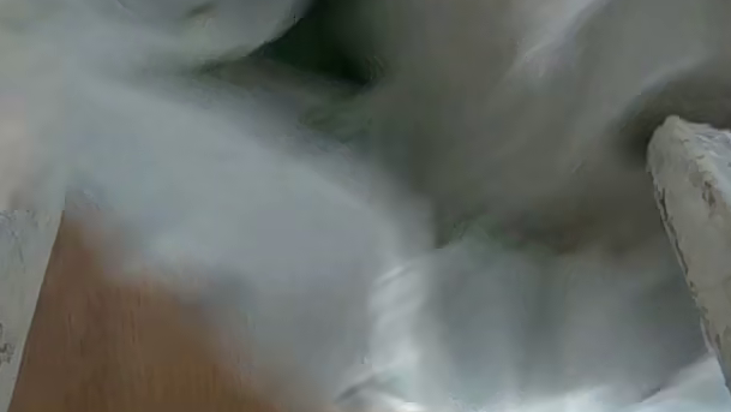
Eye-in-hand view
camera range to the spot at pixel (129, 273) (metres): 0.481
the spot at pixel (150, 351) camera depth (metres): 0.490
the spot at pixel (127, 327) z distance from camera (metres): 0.488
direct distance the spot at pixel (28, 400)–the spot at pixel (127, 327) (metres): 0.092
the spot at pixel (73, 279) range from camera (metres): 0.484
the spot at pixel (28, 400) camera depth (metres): 0.504
